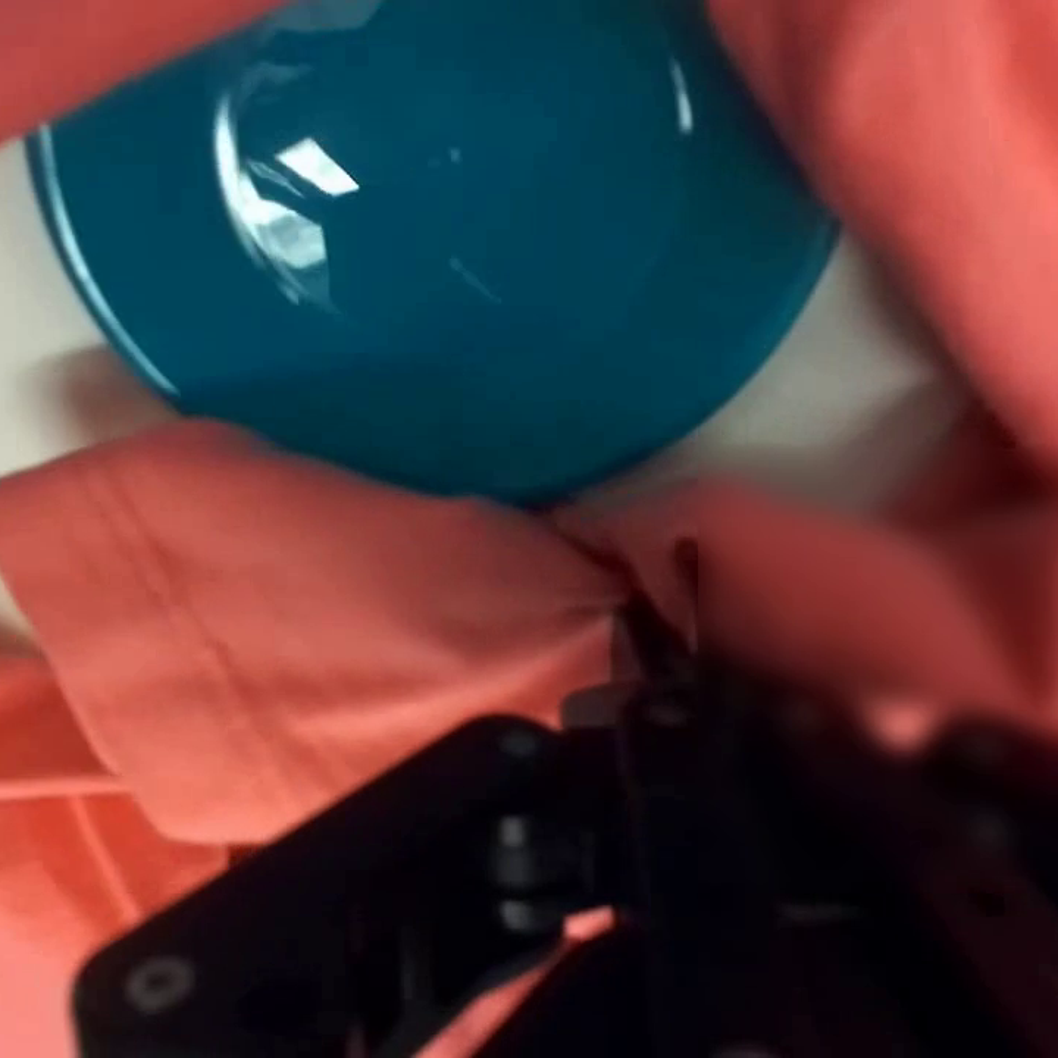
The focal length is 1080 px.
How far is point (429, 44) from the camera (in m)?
0.131
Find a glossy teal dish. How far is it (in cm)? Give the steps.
Location: (440, 222)
Opposite edges: (151, 383), (746, 99)
Span in the image = sqrt((746 - 151)**2 + (383 - 99)**2) = 659 px
Physical span ~ 8.8 cm
Distance = focal length * physical span / span in the image = 1080 * 8.8 / 659 = 14.4 cm
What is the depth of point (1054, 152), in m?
0.136
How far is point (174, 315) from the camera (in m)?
0.147
